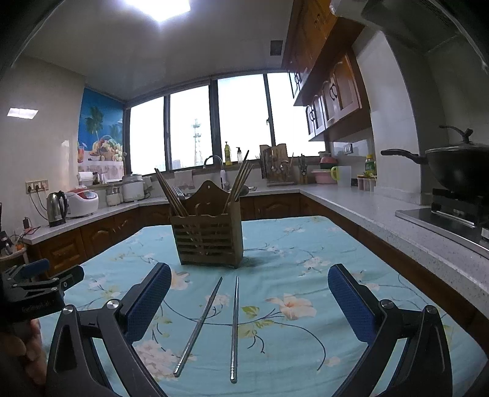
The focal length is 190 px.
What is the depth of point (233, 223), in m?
0.36
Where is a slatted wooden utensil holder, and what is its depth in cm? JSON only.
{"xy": [207, 236], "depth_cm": 36.0}
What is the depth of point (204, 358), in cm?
14.8
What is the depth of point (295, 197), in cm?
135.5
